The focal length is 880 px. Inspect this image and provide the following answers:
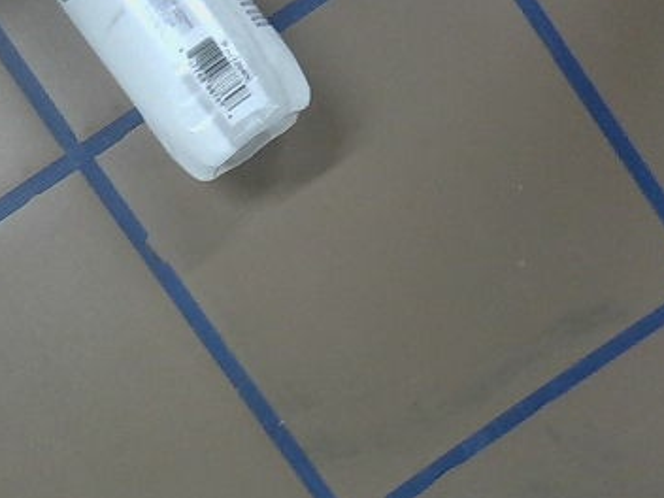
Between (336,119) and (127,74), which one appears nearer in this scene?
(127,74)

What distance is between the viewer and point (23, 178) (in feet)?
1.472

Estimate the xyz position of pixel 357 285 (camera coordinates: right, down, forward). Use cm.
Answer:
(1.3, 2.0, 46.2)

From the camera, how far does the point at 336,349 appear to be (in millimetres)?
460

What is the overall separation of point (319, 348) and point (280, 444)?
0.180 feet

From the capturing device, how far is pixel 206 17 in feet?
1.261

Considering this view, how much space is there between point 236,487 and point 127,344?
9.5 centimetres

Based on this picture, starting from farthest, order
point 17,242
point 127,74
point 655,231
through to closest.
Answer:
1. point 655,231
2. point 17,242
3. point 127,74

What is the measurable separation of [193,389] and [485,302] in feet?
0.528

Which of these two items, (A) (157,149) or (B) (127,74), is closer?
(B) (127,74)

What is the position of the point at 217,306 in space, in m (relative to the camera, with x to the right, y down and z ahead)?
(-0.060, 0.030, 0.456)

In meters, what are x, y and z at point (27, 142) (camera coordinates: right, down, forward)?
(-0.157, -0.055, 0.449)

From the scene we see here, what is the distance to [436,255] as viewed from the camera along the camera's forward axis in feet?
1.528

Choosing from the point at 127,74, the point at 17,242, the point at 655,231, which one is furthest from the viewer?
the point at 655,231

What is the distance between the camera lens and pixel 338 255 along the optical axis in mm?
462

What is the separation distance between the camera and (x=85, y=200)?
451 millimetres

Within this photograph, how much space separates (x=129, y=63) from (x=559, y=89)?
8.86 inches

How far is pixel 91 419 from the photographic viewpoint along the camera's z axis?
0.448 metres

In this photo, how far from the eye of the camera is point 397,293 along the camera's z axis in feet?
1.521

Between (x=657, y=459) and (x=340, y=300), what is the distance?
0.192 meters

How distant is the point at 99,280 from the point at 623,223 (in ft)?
0.914

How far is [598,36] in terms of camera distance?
476mm
